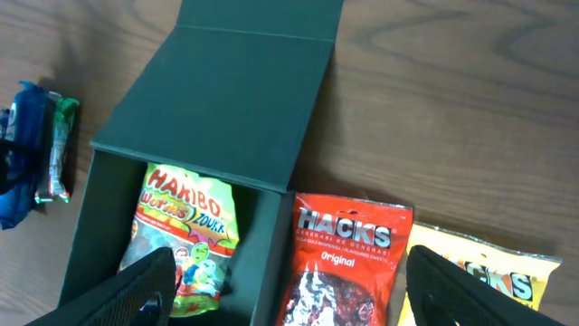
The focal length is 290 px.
How far ahead of your fingertips is the red packet at pixel 350,231, counting only the way the gripper faces?
Answer:
roughly 15.6 cm
Approach-axis distance from fingertips to the yellow packet at pixel 516,271, please.
Answer:
roughly 12.1 cm
how to center the jaws on the yellow packet at pixel 516,271? left or right, up or down, how much
Answer:
19.9 cm right, 12.1 cm down
Do I correct left or right to get aligned with the red packet at pixel 350,231?
Answer:
right
